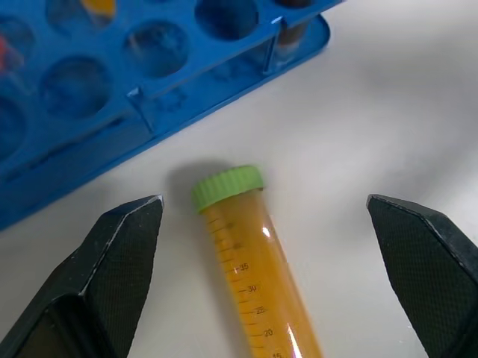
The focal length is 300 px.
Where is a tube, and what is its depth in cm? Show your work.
Position in the image: (258, 277)
Edges: (225, 280), (286, 259)
Apparent size = √((286 - 225)² + (280 - 259)²) = 65 px
Actual size ≈ 2.9 cm
Distance from the camera = focal length · actual size / apparent size = 300 · 2.9 / 65 = 13.4 cm
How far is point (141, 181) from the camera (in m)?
0.15
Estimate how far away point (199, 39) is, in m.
0.13
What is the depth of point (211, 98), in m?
0.17
